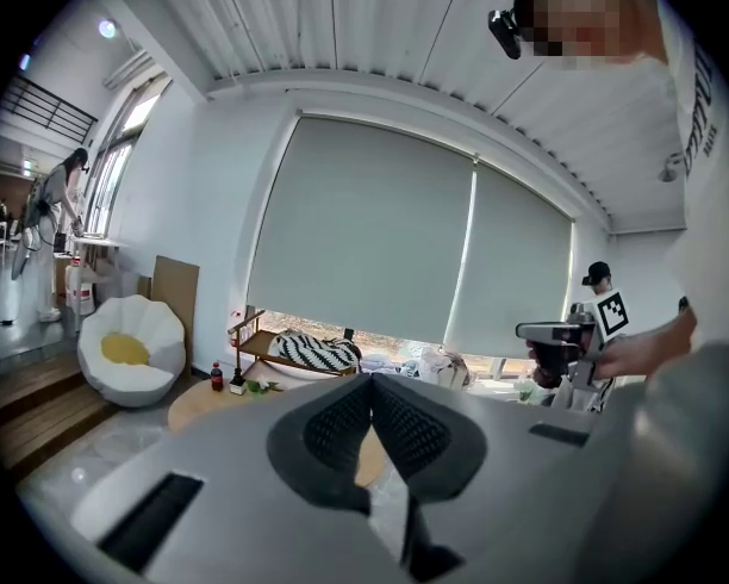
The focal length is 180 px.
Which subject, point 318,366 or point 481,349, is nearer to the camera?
point 318,366

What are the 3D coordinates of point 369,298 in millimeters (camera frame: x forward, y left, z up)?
(1400, -42, -52)

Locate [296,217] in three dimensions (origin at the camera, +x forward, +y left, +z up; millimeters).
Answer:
(1318, 551, 592)

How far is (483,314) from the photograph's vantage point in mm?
1459

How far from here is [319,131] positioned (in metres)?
1.244

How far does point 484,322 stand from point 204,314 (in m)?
2.409

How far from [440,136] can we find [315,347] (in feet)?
6.643

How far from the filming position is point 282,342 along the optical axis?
957 millimetres

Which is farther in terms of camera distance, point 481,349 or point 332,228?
point 481,349

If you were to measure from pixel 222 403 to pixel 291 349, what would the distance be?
1.485ft

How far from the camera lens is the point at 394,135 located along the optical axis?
4.172 feet

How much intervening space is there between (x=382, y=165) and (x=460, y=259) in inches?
40.94

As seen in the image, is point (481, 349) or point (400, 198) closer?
point (400, 198)

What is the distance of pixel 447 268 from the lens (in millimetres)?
1405

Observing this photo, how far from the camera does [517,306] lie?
1.472m

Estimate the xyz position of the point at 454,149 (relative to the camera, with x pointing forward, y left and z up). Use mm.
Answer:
(1284, -837, 1334)

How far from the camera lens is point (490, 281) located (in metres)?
1.434

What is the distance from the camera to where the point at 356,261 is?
1.368m

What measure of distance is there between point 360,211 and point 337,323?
90.7 centimetres

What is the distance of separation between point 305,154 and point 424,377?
210.5 centimetres

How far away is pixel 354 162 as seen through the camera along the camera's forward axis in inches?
50.70

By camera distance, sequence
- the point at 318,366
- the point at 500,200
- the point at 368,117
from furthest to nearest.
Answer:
1. the point at 500,200
2. the point at 368,117
3. the point at 318,366

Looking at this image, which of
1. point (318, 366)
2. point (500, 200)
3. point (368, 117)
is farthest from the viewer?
point (500, 200)
